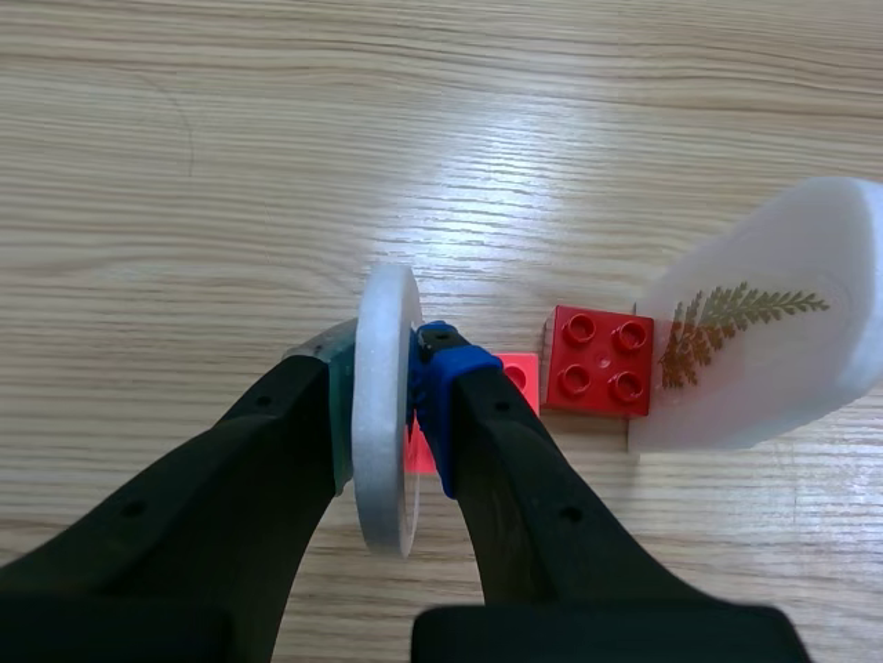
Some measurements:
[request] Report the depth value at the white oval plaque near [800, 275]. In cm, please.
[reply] about 10.6 cm
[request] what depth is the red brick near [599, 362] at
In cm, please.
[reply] about 17.3 cm
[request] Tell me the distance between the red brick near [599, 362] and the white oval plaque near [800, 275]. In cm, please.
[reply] about 7.3 cm
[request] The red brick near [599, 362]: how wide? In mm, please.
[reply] about 33 mm
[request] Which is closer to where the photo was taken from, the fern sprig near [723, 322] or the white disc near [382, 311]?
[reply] the white disc
